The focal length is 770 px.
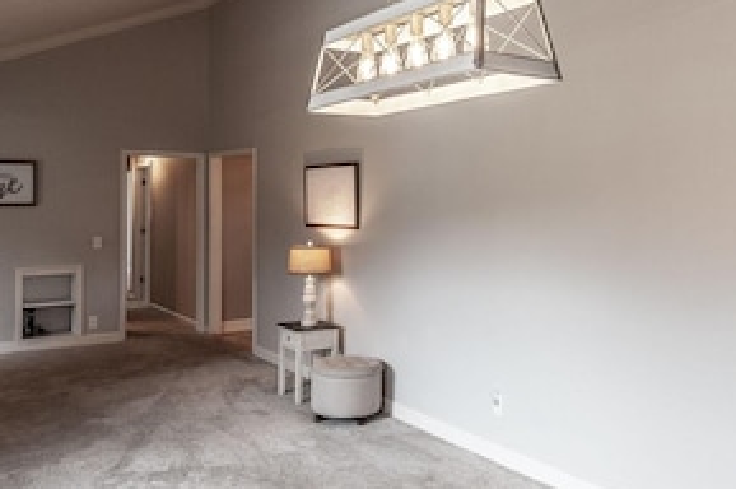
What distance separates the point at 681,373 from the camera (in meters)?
3.38

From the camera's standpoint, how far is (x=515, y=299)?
430 centimetres

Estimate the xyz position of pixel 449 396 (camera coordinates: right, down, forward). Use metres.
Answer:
(0.52, 0.94, 4.89)

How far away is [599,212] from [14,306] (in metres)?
6.26

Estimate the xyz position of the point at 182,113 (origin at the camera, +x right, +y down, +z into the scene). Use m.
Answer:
(-2.03, -1.46, 8.53)

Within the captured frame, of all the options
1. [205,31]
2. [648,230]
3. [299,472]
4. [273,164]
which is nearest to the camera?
[648,230]

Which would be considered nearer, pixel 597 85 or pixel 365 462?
pixel 597 85

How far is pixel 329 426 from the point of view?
5.21m

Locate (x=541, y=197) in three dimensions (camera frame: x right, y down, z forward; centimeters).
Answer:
(94, -26, 408)

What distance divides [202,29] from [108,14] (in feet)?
4.25

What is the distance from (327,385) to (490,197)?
1740 millimetres

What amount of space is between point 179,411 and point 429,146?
2.59m

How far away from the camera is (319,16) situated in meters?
6.14

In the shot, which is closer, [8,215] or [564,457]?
[564,457]

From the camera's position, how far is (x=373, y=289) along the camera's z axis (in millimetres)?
5662

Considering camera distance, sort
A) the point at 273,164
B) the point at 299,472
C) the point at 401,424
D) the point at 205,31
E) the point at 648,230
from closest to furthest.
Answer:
the point at 648,230, the point at 299,472, the point at 401,424, the point at 273,164, the point at 205,31

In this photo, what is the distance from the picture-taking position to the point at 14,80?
7.73m

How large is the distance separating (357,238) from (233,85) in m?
2.96

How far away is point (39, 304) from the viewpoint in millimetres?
8063

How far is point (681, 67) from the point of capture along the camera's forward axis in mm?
3314

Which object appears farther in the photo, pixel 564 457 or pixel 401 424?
pixel 401 424

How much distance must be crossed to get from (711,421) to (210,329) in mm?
6467

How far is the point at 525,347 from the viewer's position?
14.0 feet
